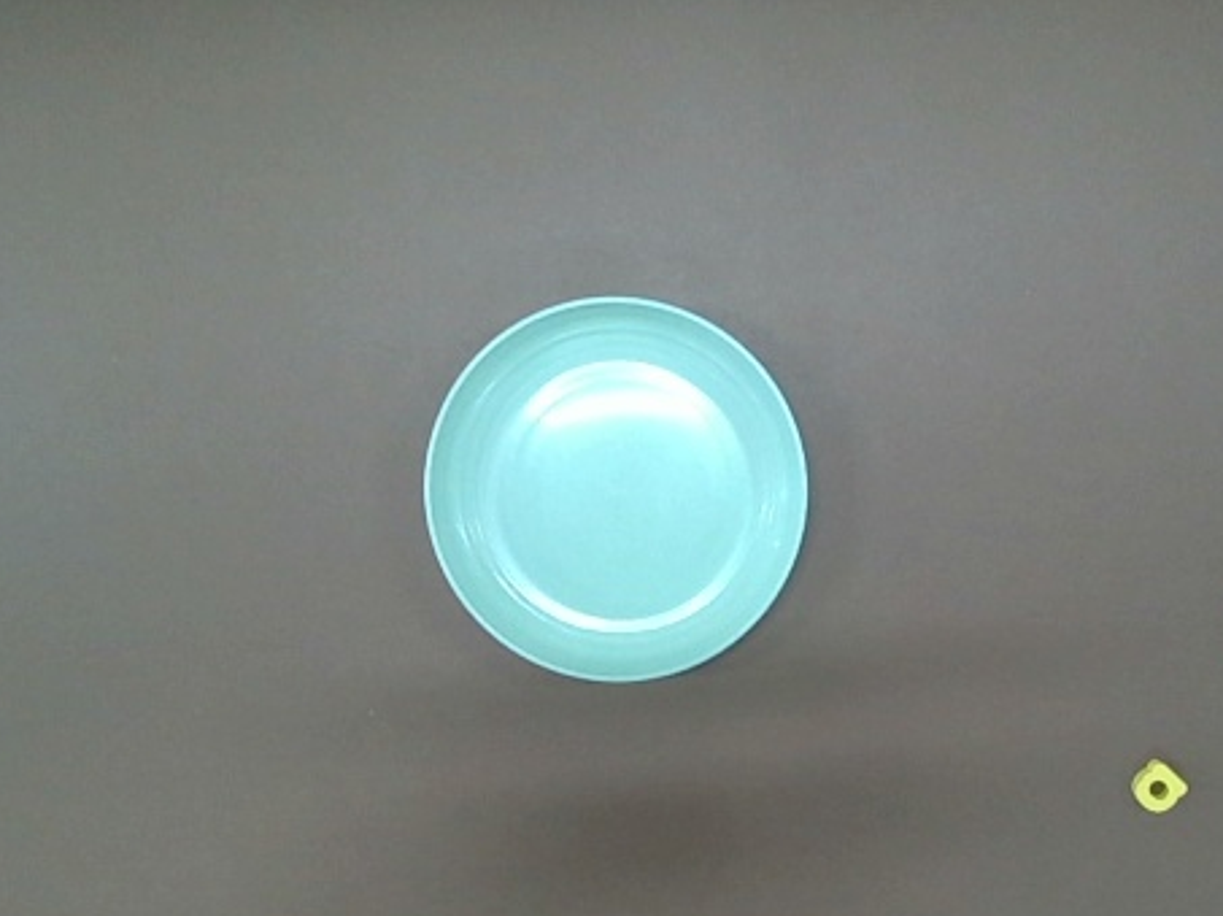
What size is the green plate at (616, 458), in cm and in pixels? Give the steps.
True size ≈ 19.7 cm
Opposite edges: (615, 298), (615, 679)
Apparent size = 679 − 298 = 381 px
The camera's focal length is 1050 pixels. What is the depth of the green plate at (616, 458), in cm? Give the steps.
Depth = focal length × true size ÷ apparent size = 1050 × 19.7 ÷ 381 = 54.3 cm
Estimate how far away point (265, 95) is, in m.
0.536
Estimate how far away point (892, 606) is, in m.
0.571
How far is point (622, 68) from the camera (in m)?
0.535
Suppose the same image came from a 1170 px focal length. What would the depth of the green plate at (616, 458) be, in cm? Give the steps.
Depth = focal length × true size ÷ apparent size = 1170 × 19.7 ÷ 381 = 60.5 cm
